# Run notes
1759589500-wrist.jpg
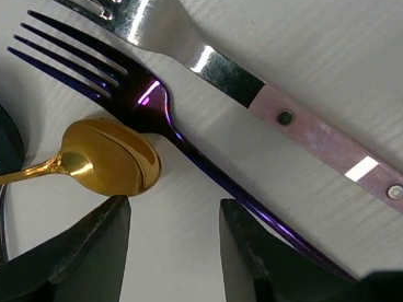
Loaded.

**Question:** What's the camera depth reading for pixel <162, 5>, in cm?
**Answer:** 14.3 cm

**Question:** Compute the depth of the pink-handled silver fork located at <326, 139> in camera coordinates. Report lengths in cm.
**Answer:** 14.6 cm

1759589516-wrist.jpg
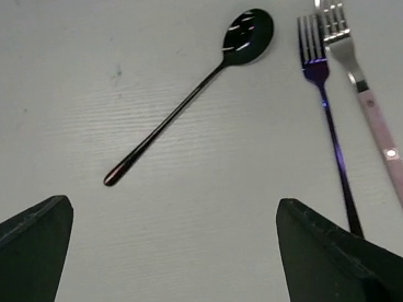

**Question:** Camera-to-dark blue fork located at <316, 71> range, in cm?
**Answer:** 38.4 cm

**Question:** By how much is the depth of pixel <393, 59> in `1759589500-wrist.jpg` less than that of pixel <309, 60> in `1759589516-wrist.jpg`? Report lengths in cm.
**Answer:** 24.7 cm

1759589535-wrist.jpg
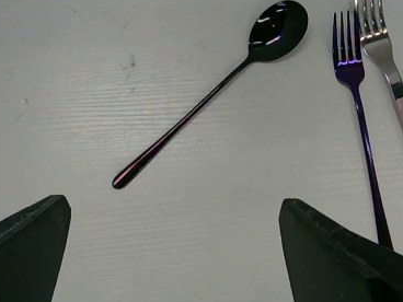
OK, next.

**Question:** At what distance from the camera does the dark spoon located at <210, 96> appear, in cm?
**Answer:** 35.2 cm

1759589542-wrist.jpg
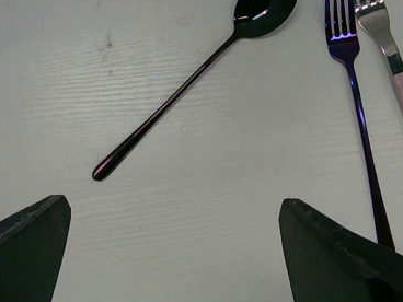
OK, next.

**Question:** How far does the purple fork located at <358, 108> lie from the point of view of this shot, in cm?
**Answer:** 32.3 cm

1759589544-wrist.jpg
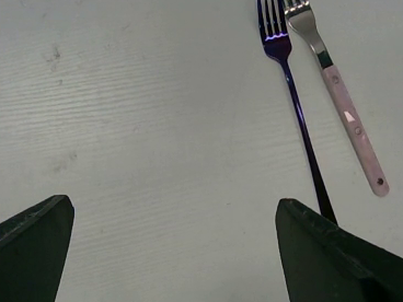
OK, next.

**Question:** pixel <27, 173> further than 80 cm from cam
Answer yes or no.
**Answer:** no

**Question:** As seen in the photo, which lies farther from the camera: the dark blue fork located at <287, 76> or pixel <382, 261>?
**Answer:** the dark blue fork located at <287, 76>

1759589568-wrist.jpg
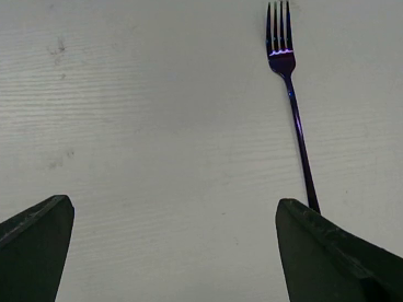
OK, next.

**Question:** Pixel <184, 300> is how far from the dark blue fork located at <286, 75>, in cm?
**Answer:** 20.1 cm

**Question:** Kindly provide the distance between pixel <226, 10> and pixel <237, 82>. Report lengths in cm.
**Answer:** 6.2 cm

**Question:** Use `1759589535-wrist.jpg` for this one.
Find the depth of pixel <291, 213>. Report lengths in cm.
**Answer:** 13.7 cm

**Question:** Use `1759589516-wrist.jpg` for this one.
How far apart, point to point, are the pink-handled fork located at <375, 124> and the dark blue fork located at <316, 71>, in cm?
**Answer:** 6.8 cm

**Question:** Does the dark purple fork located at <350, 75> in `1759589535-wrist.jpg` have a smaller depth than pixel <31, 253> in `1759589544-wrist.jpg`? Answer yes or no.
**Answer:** no

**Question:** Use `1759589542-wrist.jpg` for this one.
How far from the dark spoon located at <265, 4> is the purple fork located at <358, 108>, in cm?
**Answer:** 10.3 cm

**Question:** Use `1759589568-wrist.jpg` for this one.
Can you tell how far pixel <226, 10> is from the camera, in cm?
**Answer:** 35.8 cm

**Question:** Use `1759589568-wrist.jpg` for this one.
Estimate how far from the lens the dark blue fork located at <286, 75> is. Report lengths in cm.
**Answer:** 36.1 cm

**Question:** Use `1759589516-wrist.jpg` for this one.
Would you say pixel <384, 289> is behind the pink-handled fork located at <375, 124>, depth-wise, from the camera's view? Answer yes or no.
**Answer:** no

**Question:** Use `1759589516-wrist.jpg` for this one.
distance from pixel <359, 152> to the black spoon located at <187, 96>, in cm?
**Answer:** 15.8 cm

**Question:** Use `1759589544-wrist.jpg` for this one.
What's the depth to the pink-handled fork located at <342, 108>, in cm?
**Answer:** 35.4 cm

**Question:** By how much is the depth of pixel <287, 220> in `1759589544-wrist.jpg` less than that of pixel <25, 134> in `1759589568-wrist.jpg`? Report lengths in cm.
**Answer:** 17.9 cm

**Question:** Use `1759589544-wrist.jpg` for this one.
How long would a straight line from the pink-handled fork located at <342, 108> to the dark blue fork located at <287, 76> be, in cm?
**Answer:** 5.2 cm

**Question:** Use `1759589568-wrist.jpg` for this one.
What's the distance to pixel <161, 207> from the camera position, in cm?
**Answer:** 33.2 cm

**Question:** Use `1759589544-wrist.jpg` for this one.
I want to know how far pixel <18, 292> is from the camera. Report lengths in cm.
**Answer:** 10.4 cm

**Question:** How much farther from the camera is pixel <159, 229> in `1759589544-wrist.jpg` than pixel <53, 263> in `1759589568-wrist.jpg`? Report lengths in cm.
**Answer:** 20.5 cm

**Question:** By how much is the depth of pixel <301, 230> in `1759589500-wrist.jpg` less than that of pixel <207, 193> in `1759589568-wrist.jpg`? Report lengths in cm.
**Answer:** 17.1 cm

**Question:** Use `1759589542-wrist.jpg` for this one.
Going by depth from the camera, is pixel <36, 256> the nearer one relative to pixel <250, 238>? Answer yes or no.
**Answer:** yes

